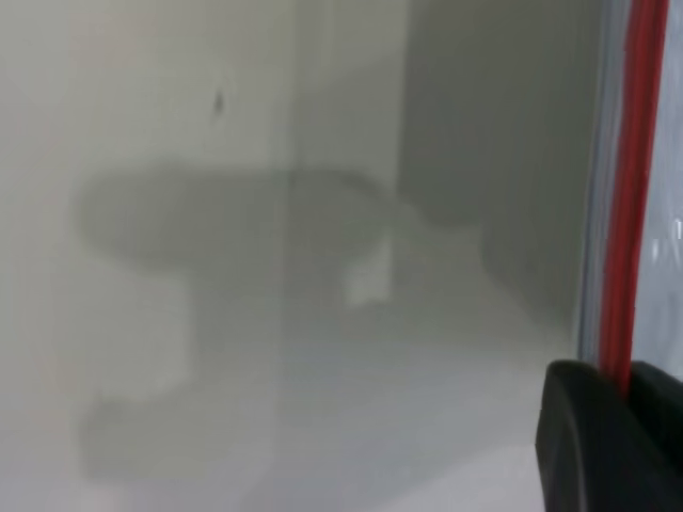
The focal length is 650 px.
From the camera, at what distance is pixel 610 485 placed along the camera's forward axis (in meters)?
0.087

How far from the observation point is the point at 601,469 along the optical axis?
9.1 cm

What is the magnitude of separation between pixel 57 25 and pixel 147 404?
11.0cm

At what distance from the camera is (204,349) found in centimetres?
19.6

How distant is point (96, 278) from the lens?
0.189 m

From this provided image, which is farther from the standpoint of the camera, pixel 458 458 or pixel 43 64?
pixel 458 458

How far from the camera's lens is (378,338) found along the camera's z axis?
0.682 feet

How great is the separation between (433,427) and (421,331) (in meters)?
0.032

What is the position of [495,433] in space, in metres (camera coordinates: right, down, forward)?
(0.049, 0.057, 0.218)

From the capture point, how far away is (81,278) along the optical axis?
188 mm

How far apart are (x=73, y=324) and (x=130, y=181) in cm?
4.4

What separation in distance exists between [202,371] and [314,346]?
0.035m

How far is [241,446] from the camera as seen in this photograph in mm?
201

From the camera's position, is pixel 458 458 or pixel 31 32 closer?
pixel 31 32

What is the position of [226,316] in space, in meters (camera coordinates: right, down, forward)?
(-0.037, 0.016, 0.197)

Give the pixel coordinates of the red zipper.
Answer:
(630,181)

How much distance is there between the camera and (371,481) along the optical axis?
210mm
